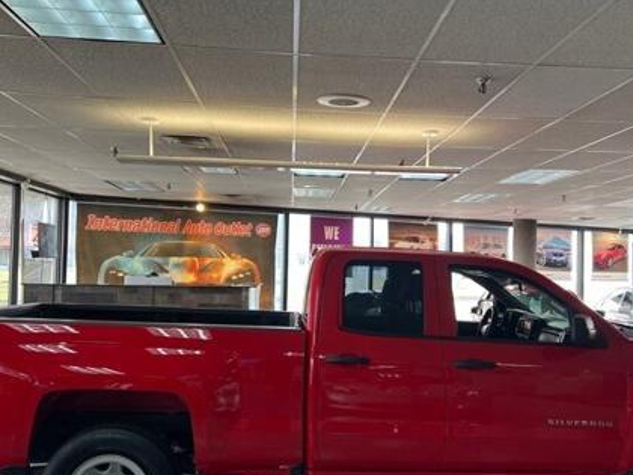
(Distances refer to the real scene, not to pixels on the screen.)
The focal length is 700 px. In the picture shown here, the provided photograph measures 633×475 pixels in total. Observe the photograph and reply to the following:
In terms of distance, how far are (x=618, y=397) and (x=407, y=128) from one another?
390 cm

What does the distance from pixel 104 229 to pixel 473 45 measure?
1260 centimetres

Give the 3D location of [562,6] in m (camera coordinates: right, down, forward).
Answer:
(1.40, -1.31, 3.91)

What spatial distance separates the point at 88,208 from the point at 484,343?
13.1 metres

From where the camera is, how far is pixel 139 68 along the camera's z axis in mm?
5475

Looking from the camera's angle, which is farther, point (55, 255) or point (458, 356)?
point (55, 255)

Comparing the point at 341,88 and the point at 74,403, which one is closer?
the point at 74,403

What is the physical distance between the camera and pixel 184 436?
14.3 ft

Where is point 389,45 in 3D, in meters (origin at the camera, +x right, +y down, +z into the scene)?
(0.49, -1.28, 4.67)

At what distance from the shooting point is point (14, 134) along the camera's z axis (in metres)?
8.38

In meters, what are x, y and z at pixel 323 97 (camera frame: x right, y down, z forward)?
(0.06, -1.22, 6.12)

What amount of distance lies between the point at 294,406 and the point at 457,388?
38.2 inches

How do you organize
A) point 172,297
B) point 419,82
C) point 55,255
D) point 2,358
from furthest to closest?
1. point 55,255
2. point 172,297
3. point 419,82
4. point 2,358

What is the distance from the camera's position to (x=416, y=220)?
19.0 meters

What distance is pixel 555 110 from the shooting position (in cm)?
627

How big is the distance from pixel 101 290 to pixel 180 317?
5012 mm

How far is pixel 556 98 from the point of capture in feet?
19.2

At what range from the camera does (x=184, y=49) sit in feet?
16.1

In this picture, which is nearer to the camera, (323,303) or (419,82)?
(323,303)

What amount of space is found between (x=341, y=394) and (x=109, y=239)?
1271 cm

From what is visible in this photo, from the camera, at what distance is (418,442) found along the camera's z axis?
13.3ft

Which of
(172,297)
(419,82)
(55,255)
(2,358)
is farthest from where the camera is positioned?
(55,255)

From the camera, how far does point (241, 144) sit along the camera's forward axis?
28.1 feet
